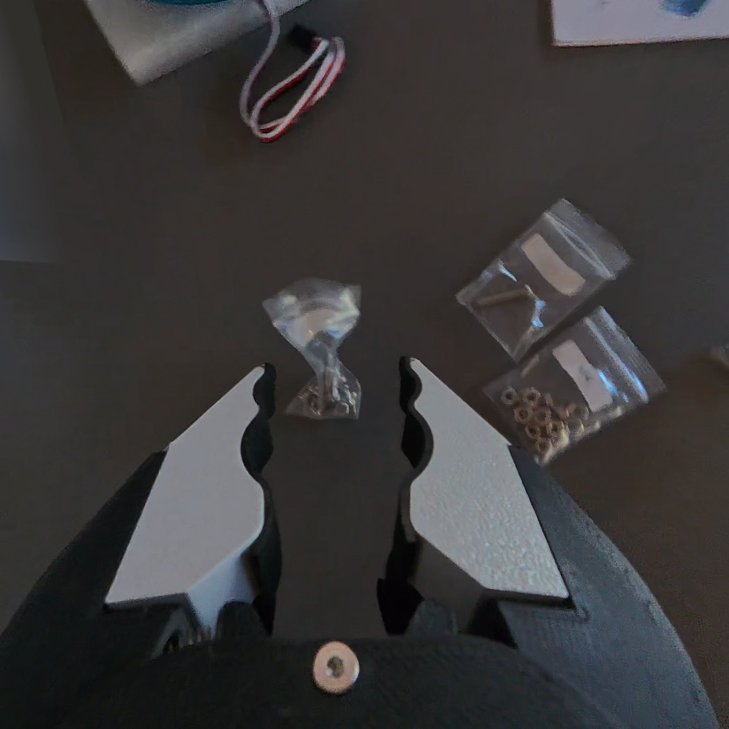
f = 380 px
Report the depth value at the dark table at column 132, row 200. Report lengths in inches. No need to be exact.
Roughly 7 inches.
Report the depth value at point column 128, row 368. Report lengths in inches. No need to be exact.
Roughly 6 inches.
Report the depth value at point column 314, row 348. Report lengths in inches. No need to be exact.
Roughly 6 inches.
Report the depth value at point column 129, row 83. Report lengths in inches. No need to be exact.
Roughly 7 inches.
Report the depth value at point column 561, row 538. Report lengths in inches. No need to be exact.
Roughly 3 inches.
